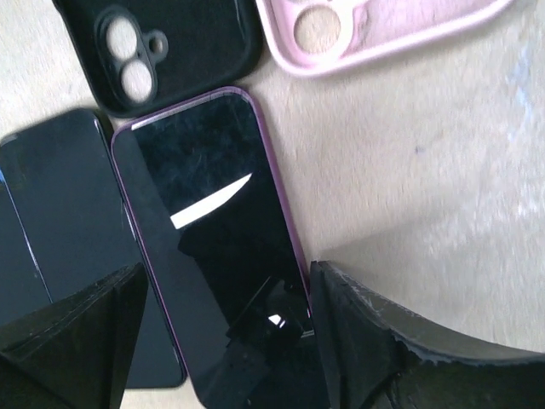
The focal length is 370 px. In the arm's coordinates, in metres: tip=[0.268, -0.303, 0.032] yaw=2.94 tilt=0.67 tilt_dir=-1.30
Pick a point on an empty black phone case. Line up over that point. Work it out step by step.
Empty black phone case: at (188, 43)
Where the gripper would land: (239, 259)
Error right in the picture ≈ -0.019 m
Error up in the picture ≈ 0.088 m
Picture right, in the arm's axes = (cos(yaw), sin(yaw)) = (cos(2.94), sin(2.94)) = (-0.980, 0.200)
Picture up, in the arm's axes = (-sin(yaw), cos(yaw)) = (-0.200, -0.980)
Move = error right * picture right + error up * picture up = -0.019 * (-0.980, 0.200) + 0.088 * (-0.200, -0.980) = (0.001, -0.090) m
New position = tip + move = (0.268, -0.303) + (0.001, -0.090) = (0.269, -0.393) m
Distance to move = sqrt(0.001^2 + (-0.090)^2) = 0.090 m
Lined up to begin with (within 0.02 m)? 0.090 >= 0.02, so no
